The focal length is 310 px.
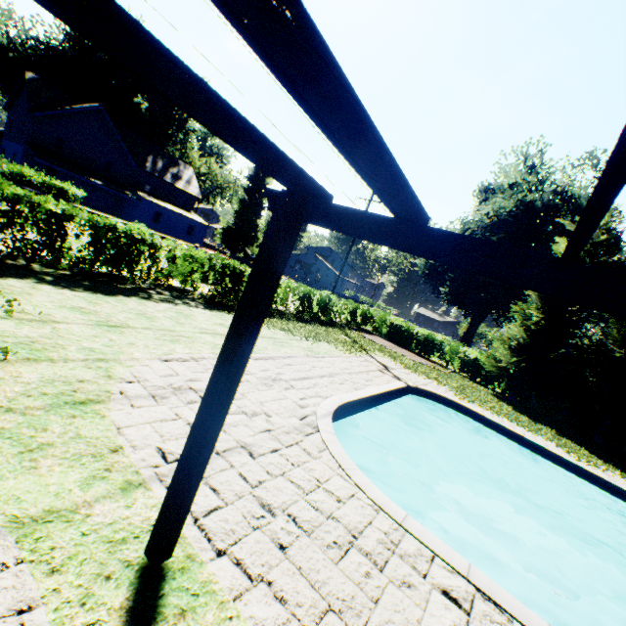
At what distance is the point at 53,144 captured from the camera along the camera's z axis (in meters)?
34.2

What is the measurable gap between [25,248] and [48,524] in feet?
26.7

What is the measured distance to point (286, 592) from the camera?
8.72ft

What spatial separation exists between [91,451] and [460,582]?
14.1 ft

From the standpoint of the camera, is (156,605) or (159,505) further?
(159,505)

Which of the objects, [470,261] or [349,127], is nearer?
[349,127]

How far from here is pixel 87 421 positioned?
367cm

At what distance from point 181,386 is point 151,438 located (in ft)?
4.97

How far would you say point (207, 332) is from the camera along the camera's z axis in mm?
8711

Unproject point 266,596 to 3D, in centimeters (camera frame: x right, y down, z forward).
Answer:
(-38, 232, 257)

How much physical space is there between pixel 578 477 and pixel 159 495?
13503mm

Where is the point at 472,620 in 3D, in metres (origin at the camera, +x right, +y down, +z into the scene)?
(1.59, 3.07, 3.12)

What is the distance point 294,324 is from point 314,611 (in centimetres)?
1224

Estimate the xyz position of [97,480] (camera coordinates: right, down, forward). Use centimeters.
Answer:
(-205, 159, 297)

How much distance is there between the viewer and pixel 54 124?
1328 inches

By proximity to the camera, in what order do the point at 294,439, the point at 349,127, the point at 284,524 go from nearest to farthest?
the point at 349,127
the point at 284,524
the point at 294,439

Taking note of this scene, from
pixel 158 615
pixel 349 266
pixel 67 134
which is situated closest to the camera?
pixel 158 615

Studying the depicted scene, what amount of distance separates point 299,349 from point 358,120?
997 cm

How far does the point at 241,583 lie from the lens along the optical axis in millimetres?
2582

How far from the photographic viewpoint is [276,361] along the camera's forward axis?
8586 millimetres

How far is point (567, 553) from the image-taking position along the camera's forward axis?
1027cm

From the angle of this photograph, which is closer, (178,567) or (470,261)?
(470,261)

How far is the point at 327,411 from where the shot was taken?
6.57 m
